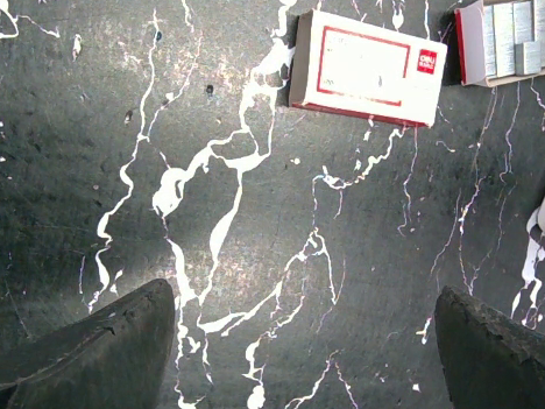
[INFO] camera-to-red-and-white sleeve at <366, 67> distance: 215 millimeters.
